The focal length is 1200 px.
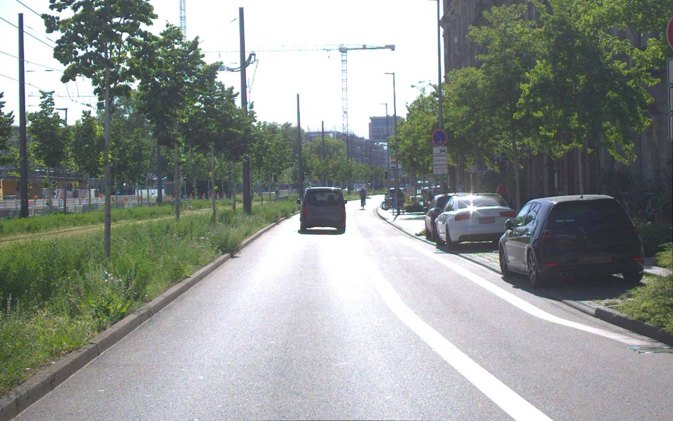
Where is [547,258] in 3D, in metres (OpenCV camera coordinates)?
(3.34, 0.81, 18.78)

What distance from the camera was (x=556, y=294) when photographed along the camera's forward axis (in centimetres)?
1804

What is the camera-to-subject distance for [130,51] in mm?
19895

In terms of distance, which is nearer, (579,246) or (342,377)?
(342,377)

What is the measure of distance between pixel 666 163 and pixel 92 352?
32.5 m

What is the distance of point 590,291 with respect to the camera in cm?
1794

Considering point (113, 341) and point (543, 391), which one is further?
point (113, 341)

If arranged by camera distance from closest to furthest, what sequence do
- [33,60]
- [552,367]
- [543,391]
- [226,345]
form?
[543,391] < [552,367] < [226,345] < [33,60]

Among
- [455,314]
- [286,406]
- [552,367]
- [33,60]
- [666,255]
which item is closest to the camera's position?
[286,406]

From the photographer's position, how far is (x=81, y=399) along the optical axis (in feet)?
29.1

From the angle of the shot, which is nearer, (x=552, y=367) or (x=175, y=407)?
(x=175, y=407)

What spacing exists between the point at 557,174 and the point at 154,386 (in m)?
54.9

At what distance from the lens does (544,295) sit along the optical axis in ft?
59.3

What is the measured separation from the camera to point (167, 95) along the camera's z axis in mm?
28466

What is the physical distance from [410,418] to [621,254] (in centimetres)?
1082

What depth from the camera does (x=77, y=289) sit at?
14.9 m

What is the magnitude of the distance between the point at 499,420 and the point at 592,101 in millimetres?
20913

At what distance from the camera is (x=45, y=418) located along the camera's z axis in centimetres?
814

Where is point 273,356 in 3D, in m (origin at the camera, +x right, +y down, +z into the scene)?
(-0.57, 1.40, 11.26)

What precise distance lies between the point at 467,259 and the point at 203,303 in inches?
444

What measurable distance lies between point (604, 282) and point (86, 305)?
858cm

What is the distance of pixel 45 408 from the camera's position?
8498 mm

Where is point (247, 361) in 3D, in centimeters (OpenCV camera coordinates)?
(-79, 140, 1091)
